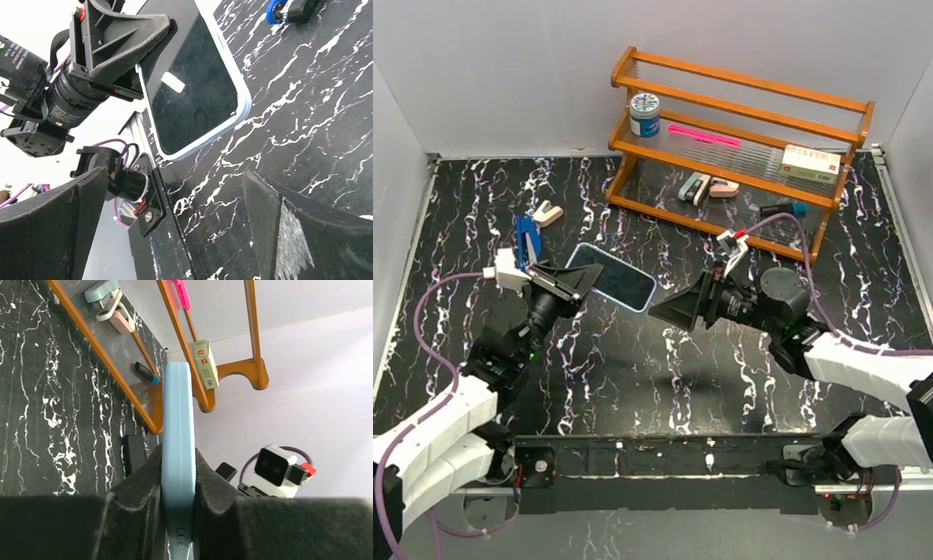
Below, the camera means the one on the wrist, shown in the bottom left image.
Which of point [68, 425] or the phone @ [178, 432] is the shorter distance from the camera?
the phone @ [178, 432]
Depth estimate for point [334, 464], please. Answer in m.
0.735 meters
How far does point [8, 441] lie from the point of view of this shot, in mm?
261 millimeters
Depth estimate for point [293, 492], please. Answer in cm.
32.7 centimeters
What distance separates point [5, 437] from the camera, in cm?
25.9 centimeters
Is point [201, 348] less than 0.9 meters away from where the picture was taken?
yes
